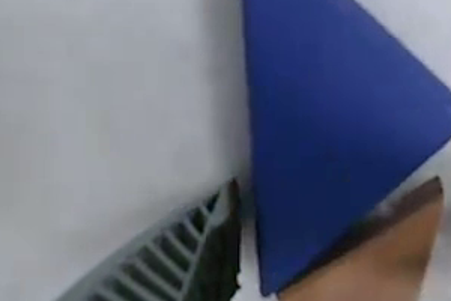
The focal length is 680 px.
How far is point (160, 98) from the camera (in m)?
0.106
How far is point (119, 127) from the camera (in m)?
0.108
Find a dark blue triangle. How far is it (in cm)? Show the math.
Position in the image: (349, 112)
Opposite edges: (249, 98), (446, 87)
Span in pixels = sqrt((446 - 249)^2 + (98 - 87)^2) = 197 px
Real span: about 2.8 cm
Distance from the camera = focal length * real span / span in pixels = 680 * 2.8 / 197 = 9.7 cm
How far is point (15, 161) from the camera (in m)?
0.111
